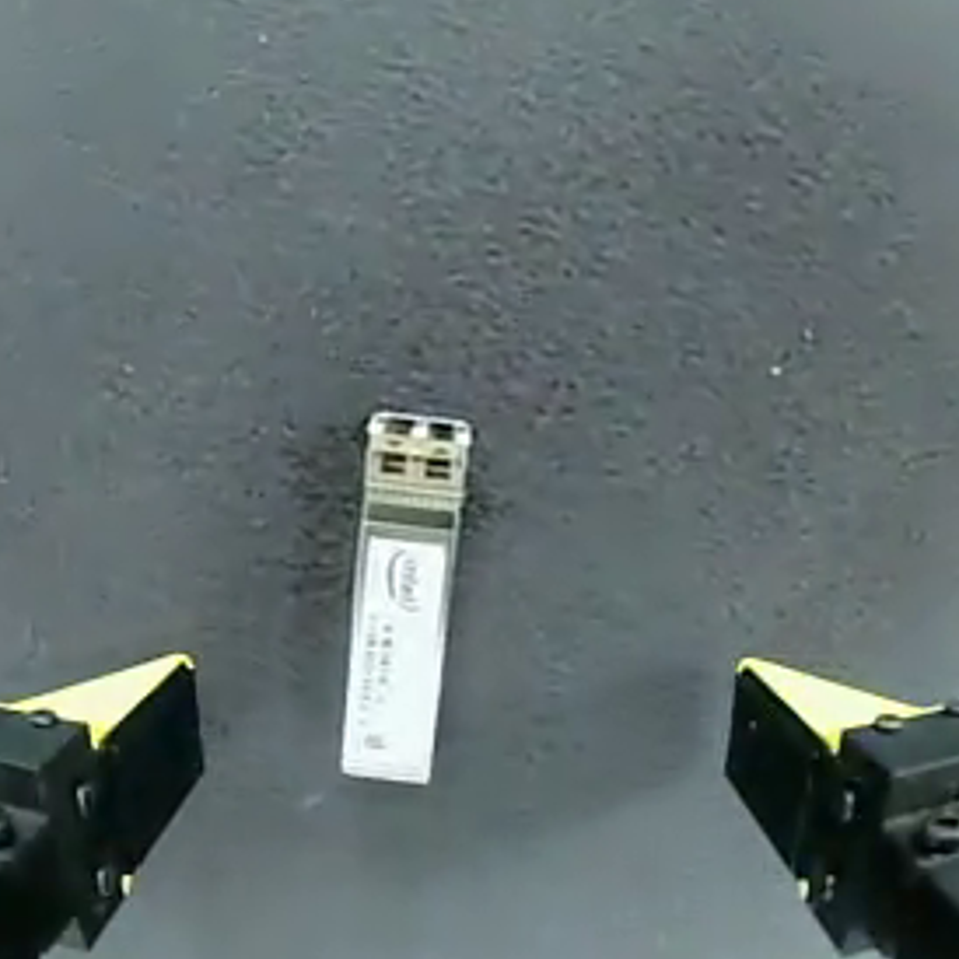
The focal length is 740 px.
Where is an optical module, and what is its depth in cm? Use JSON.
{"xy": [411, 642], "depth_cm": 9.9}
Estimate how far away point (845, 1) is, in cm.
10.8
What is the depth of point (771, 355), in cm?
10.5
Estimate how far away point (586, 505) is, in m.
0.104
